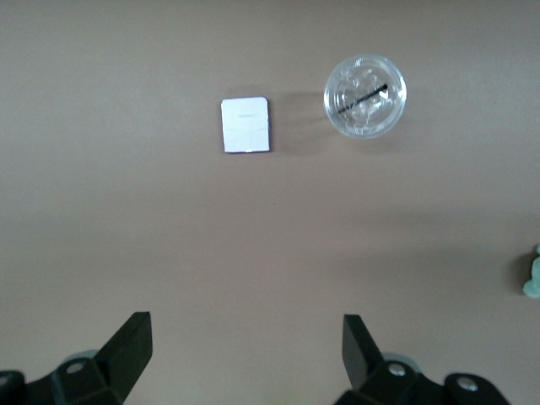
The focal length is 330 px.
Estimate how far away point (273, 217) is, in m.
0.57
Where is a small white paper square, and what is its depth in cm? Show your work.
Pixel: (245, 116)
Opposite edges: (244, 97), (247, 152)
Span in the image = sqrt((247 - 244)^2 + (152 - 97)^2) = 55 px
Real span ≈ 8.6 cm
Depth = focal length * real span / span in the image = 330 * 8.6 / 55 = 51.6 cm
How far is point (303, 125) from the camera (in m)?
0.54
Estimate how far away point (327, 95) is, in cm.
39.4
